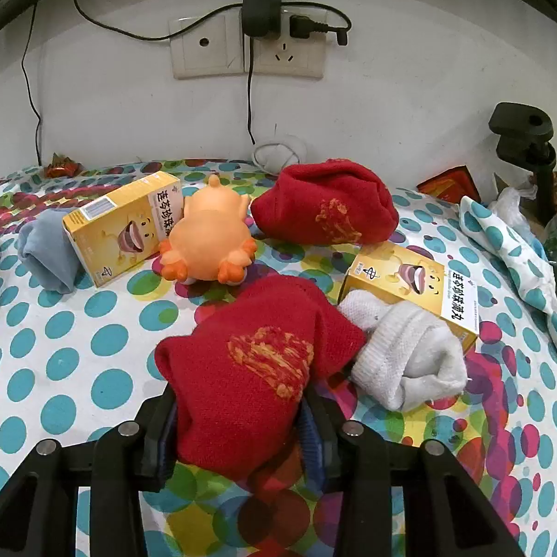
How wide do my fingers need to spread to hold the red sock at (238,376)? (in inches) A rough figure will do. Approximately 2 in.
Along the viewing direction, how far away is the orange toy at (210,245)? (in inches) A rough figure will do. The orange toy at (210,245) sits about 6 in away.
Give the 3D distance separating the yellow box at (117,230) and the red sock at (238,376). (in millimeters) The distance is about 141 mm.
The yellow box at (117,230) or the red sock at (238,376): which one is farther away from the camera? The yellow box is further away.
